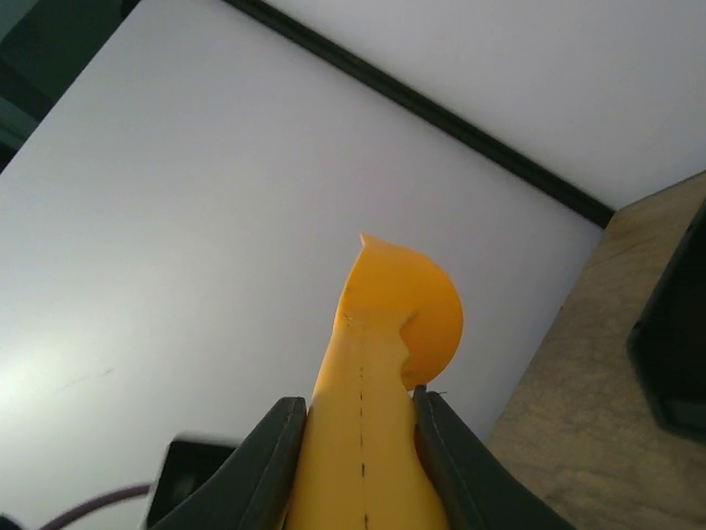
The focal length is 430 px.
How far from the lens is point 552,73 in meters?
0.56

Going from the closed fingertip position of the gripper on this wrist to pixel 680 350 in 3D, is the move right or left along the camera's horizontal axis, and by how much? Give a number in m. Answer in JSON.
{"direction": "right", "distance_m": 0.240}

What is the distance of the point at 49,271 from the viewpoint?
28.88 inches

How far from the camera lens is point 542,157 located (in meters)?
0.73

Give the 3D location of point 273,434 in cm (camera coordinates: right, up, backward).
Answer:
(-1.4, -3.0, -7.6)

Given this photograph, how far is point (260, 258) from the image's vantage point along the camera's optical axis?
74.3 centimetres

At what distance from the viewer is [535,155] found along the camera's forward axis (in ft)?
2.40

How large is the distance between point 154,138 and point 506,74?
599mm

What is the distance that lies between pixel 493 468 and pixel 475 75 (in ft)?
2.25

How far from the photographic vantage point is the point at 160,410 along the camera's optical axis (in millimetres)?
703

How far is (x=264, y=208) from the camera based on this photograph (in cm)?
75.7

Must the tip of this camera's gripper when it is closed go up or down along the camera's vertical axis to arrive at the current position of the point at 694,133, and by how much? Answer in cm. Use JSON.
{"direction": "up", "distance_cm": 19.4}

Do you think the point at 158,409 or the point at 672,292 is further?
the point at 158,409

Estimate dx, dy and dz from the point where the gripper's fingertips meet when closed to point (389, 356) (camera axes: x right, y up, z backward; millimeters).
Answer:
(8, 12, -13)

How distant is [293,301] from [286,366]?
0.351ft

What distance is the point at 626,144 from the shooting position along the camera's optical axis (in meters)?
0.59

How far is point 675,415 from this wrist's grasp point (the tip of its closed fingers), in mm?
308

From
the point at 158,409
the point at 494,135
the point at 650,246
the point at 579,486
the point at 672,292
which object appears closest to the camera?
the point at 672,292

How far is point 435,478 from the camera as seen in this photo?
0.07 m

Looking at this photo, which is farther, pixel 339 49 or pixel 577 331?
pixel 339 49

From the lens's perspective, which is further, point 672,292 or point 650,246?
point 650,246

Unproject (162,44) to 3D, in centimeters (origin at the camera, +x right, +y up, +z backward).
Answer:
(-35.1, 41.1, -79.5)

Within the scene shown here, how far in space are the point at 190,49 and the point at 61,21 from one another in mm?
2239

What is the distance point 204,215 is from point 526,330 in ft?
1.93

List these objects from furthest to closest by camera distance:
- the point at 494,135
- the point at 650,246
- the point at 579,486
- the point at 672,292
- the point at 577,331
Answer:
the point at 494,135 → the point at 577,331 → the point at 650,246 → the point at 579,486 → the point at 672,292

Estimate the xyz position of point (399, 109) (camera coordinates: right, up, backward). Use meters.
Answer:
(0.090, 0.285, -0.789)

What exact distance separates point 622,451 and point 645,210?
14.62 inches
